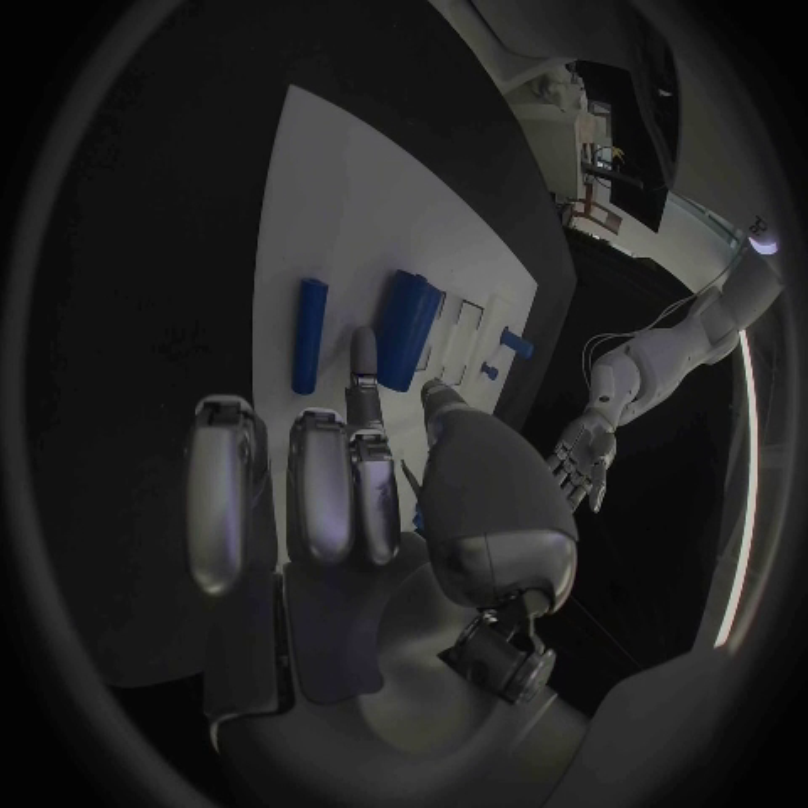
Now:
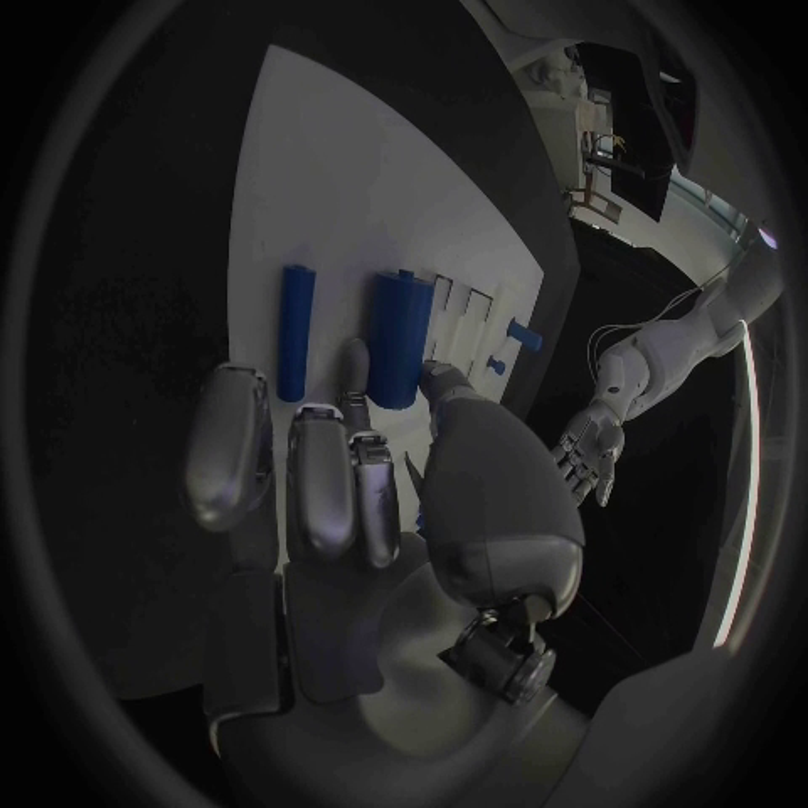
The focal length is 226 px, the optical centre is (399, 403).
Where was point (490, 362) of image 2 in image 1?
[484, 368]
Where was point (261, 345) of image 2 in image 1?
[279, 344]
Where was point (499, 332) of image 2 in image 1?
[492, 340]
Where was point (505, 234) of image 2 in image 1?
[498, 249]
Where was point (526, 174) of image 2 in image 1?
[518, 192]
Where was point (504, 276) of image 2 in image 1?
[496, 288]
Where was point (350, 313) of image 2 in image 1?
[356, 320]
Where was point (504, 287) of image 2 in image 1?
[496, 298]
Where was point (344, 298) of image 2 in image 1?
[350, 307]
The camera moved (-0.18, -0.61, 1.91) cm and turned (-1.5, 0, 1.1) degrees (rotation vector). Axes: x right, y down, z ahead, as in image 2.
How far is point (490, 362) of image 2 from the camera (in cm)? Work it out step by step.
Same point in image 1: (484, 368)
Lens distortion: small
With the camera's turn undone = (484, 368) rotated by (1.5, 0, -1.1) degrees = (484, 360)
Shift in x = 484 − 490 = -6 px, too small to triangulate
Depth ≈ 25.2 cm
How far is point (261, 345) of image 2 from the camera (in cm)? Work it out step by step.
Same point in image 1: (279, 344)
Lens distortion: too large to triangulate
Depth ≈ 9.4 cm
